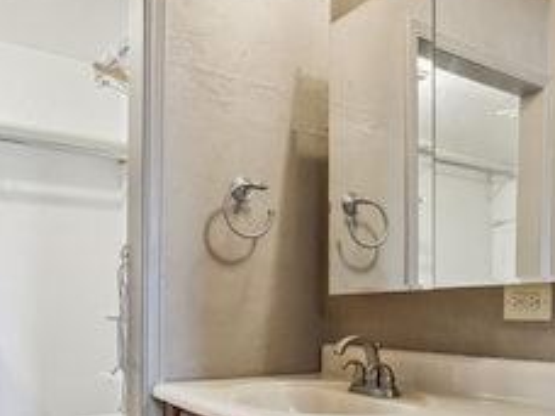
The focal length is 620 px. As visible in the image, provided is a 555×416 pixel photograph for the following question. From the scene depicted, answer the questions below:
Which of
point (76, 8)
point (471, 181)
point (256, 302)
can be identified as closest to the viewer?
point (471, 181)

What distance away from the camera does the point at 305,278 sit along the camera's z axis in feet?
6.18

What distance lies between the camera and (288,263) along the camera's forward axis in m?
1.87

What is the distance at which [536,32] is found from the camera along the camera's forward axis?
1309 mm

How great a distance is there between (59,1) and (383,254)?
1.77m

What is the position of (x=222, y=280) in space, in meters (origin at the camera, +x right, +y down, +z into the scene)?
(-0.14, 0.21, 1.74)

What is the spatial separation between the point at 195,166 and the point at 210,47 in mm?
333

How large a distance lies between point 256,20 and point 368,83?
0.39 metres

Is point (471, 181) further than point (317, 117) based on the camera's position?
No

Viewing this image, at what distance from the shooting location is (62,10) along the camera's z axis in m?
2.77

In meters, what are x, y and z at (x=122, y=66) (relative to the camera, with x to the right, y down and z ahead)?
(-0.60, -0.53, 2.76)

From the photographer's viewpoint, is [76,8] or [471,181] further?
[76,8]

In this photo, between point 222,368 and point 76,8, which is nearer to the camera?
point 222,368

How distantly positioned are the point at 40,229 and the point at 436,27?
6.74ft

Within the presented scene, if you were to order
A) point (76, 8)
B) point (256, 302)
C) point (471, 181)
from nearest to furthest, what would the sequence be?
point (471, 181) → point (256, 302) → point (76, 8)

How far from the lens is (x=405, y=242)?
158 cm

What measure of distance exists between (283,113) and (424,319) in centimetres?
75

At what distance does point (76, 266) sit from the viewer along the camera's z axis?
2.99 meters

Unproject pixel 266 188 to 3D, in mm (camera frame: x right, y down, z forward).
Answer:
(-20, -41, 1840)

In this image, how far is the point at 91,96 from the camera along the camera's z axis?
125 inches

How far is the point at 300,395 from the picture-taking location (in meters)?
1.51

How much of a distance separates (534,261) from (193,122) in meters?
0.97

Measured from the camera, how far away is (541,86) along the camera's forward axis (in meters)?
1.28
